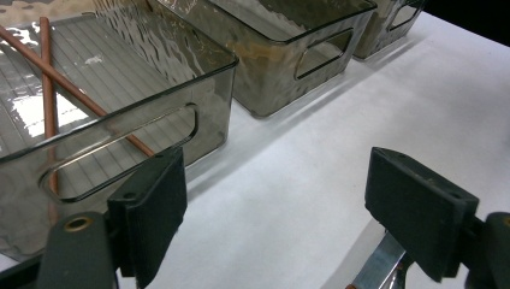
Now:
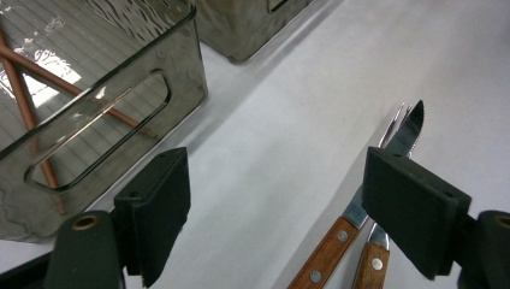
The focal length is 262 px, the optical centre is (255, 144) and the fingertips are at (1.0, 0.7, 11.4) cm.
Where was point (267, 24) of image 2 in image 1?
[291, 89]
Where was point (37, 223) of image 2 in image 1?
[24, 236]
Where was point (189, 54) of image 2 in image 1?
[219, 100]
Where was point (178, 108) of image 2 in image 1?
[196, 148]
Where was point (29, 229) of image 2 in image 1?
[12, 241]
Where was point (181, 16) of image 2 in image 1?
[222, 64]
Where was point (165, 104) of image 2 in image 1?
[188, 138]
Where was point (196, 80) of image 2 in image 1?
[219, 125]
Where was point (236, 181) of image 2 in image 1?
[240, 228]
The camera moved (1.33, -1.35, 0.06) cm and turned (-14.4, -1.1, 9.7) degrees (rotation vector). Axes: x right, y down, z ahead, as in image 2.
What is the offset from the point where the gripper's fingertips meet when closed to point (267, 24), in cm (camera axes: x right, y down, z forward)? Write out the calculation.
Same point in image 1: (291, 89)
Lens distortion: small
Corrected for the turn = (291, 89) rotated by (14.4, 1.1, -9.7) degrees = (283, 8)
Disparity in x = 283 - 267 = 16 px
Pixels from centre = 283 - 255 = 28 px
Depth = (focal length * move right - pixels from centre * move ahead) / disparity = (262 * 1.33 - 28 * 0.06) / 16 = (348.46 - 1.68) / 16 = 346.78 / 16 = 21.7 cm
Right of the camera = (x - centre x) * depth / focal length = (267 - 255) * 21.7 / 262 = 1.0 cm
Down from the camera = (y - centre y) * depth / focal length = (24 - 144) * 21.7 / 262 = -9.9 cm
Offset = (right, down, depth) - fingertips = (1.0, -9.9, 21.7) - (1.0, 0.7, 11.4) = (0.0, -10.6, 10.3) cm
Between the fingers? no
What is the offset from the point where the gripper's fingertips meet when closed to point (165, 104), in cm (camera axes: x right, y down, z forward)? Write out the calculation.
Same point in image 1: (188, 138)
Lens distortion: small
Corrected for the turn = (188, 138) rotated by (14.4, 1.1, -9.7) degrees = (186, 82)
Disparity in y = 82 - 104 = -22 px
Pixels from centre = 82 - 144 = -62 px
Depth = (focal length * move down - pixels from centre * move ahead) / disparity = (262 * (-1.35) - (-62) * 0.06) / (-22) = (-353.7 - (-3.72)) / (-22) = -349.98 / (-22) = 15.9 cm
Right of the camera = (x - centre x) * depth / focal length = (165 - 255) * 15.9 / 262 = -5.5 cm
Down from the camera = (y - centre y) * depth / focal length = (104 - 144) * 15.9 / 262 = -2.4 cm
Offset = (right, down, depth) - fingertips = (-5.5, -2.4, 15.9) - (1.0, 0.7, 11.4) = (-6.5, -3.1, 4.5) cm
Between the fingers? no
